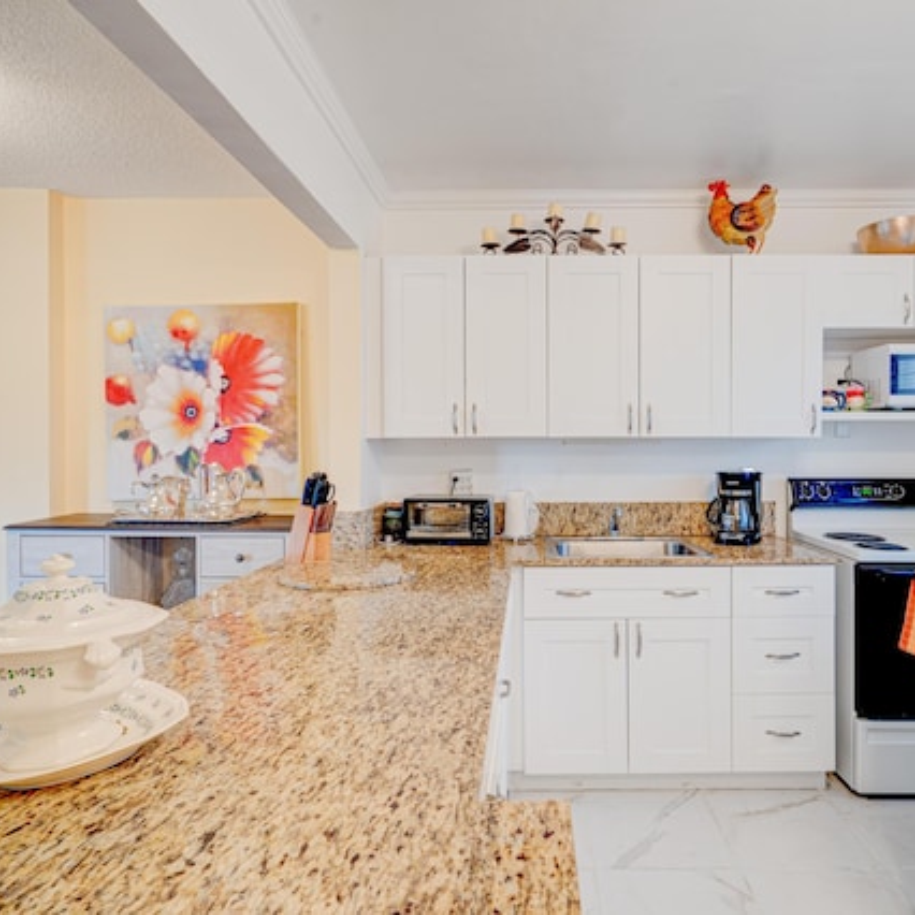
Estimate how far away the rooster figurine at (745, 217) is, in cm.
273.4
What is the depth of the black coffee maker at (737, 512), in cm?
277.2
